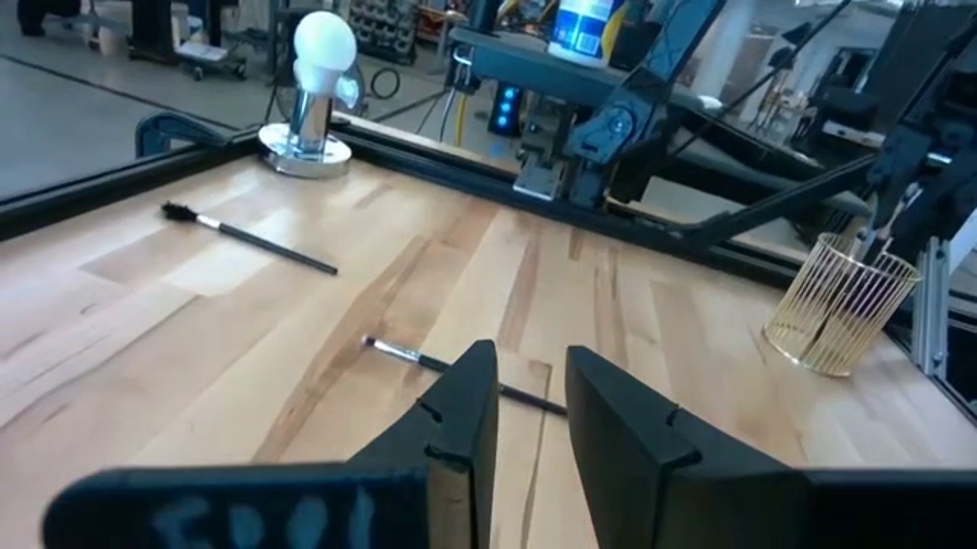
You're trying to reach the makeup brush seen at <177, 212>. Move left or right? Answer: Left.
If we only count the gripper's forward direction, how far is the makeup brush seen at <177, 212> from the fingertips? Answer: 11.1 inches.
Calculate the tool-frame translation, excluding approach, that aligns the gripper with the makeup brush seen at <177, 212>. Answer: Left: 10.2 inches, down: 1.1 inches.
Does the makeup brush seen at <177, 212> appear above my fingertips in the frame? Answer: Yes.
